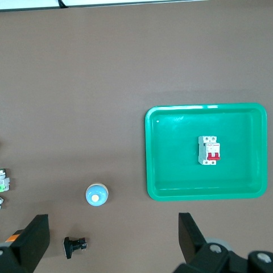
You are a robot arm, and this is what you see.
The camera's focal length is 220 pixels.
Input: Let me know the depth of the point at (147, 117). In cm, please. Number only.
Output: 60.4
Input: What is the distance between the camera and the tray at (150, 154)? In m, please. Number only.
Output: 0.606
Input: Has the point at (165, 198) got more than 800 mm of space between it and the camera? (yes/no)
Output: no
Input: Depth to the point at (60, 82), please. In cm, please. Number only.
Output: 62.0
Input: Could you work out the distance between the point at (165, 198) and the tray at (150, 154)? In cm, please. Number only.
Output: 13.1
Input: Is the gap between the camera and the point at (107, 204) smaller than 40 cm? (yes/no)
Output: no
